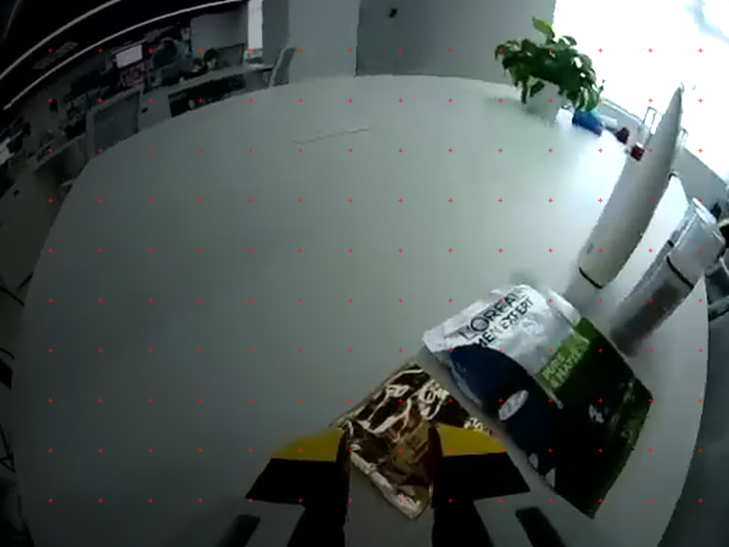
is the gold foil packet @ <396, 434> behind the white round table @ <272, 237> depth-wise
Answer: No.
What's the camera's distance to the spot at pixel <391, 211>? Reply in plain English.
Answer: Somewhere near 269 mm.
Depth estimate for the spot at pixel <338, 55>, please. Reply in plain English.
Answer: That's 2312 mm.
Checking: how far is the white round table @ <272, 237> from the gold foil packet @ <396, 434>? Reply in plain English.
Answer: Approximately 181 mm.
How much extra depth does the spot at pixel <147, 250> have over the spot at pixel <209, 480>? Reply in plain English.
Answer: The spot at pixel <147, 250> is 125 mm farther back.
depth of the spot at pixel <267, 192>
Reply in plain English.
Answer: It's 294 mm away.
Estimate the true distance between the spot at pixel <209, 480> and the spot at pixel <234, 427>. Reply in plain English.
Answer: About 35 mm.
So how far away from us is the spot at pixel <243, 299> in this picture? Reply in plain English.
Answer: Its depth is about 194 mm.
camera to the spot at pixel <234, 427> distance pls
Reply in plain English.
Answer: The spot at pixel <234, 427> sits about 132 mm away.
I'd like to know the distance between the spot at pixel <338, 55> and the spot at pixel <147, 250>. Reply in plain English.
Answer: I get 2956 mm.
